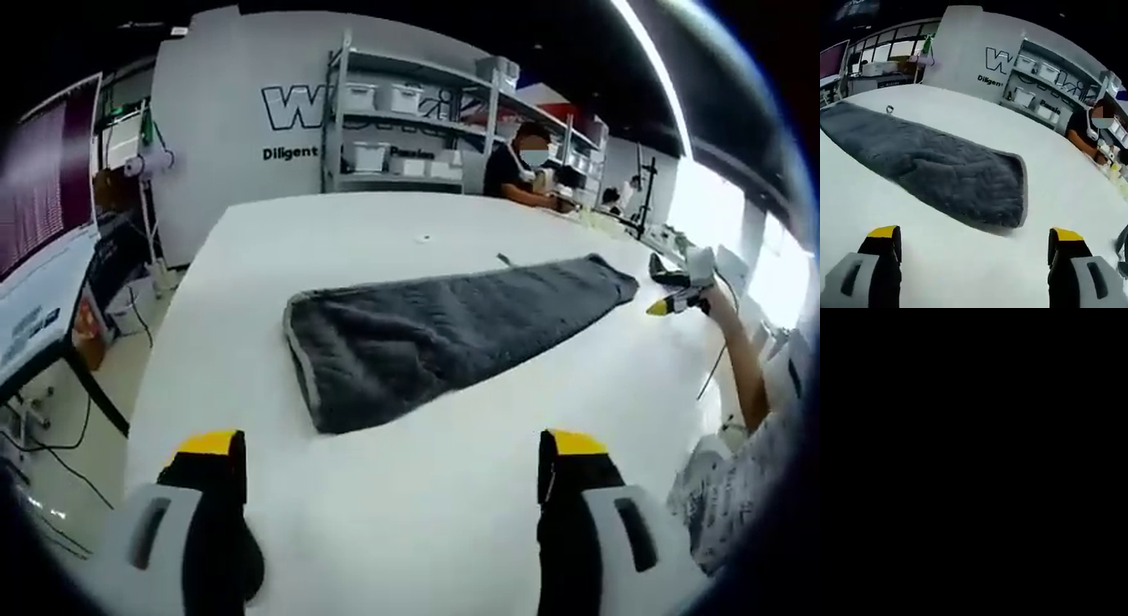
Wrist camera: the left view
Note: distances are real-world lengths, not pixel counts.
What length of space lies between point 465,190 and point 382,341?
1777 mm

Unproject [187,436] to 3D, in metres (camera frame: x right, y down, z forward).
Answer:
(-0.171, 0.101, 0.148)

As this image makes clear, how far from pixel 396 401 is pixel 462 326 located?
0.379 ft

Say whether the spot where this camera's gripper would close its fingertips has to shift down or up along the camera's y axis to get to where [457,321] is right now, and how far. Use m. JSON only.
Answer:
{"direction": "up", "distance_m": 0.038}

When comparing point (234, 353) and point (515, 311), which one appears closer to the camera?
point (234, 353)

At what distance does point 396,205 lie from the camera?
2.701 ft

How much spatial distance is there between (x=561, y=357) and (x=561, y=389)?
0.05m

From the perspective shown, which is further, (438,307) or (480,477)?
(438,307)

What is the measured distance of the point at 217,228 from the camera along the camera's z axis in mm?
588

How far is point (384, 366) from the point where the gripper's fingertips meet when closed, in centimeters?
9.0

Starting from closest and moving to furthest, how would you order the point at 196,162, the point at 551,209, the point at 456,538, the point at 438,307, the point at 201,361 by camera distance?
the point at 456,538 < the point at 201,361 < the point at 438,307 < the point at 551,209 < the point at 196,162

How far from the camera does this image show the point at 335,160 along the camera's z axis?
1791mm

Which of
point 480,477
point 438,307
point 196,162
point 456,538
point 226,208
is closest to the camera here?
point 456,538

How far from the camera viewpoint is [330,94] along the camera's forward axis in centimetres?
189.5

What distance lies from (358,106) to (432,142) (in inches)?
48.86

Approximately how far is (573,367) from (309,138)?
271.1 cm

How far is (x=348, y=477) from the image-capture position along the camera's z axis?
0.15 meters

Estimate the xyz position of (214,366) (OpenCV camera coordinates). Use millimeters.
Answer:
(-183, 55, 216)

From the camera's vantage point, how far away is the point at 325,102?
6.356ft

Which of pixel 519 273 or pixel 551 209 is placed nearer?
pixel 519 273

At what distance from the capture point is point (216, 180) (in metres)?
1.83

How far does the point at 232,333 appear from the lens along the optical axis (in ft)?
0.84

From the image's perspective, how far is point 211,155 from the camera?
166.5 centimetres

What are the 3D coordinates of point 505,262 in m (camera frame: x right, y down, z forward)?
(0.198, -0.091, 0.483)

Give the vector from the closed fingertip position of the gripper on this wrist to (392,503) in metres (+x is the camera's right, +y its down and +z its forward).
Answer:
(-0.003, 0.072, 0.016)

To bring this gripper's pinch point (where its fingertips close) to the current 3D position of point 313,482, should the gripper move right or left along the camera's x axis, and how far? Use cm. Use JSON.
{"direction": "left", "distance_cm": 5.6}

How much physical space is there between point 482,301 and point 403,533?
279 millimetres
